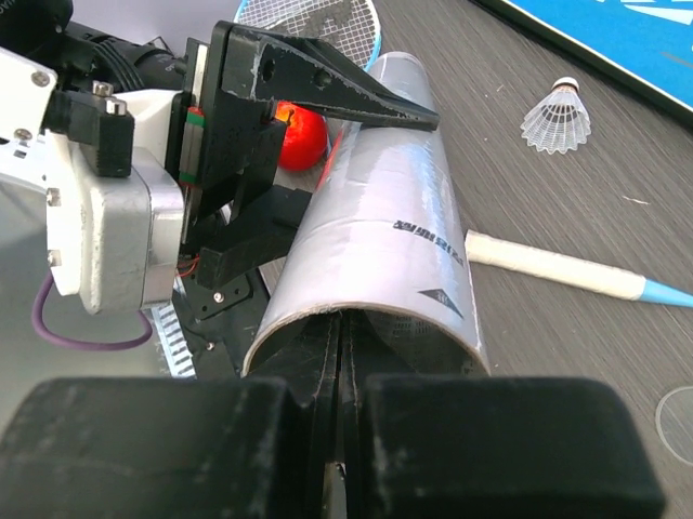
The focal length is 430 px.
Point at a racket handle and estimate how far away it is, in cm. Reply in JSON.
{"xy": [604, 280], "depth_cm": 37.6}
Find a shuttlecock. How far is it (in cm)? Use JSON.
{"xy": [557, 124], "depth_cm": 42.0}
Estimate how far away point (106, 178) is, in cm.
11.1
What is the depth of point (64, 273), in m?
0.121
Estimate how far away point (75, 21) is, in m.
0.532
